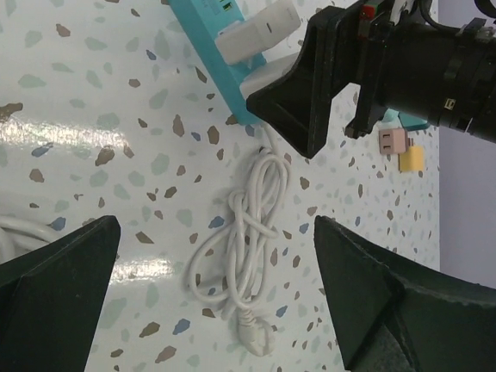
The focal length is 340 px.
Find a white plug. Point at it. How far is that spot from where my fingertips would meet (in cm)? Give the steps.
Where the fingertips would meet: at (215, 223), depth ≈ 14.8 cm
White plug: at (248, 38), depth ≈ 28.7 cm
Ahead = object depth - fingertip depth = 28.7 - 14.8 = 13.9 cm
Right of the fingertips ≈ 2.1 cm
Down from the fingertips ≈ -13.6 cm
Distance = √(ahead² + right² + down²) = √(13.9² + 2.1² + (-13.6)²) = 19.6 cm
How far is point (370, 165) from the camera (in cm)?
52.4
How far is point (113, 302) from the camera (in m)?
0.276
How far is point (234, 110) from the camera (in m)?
0.354
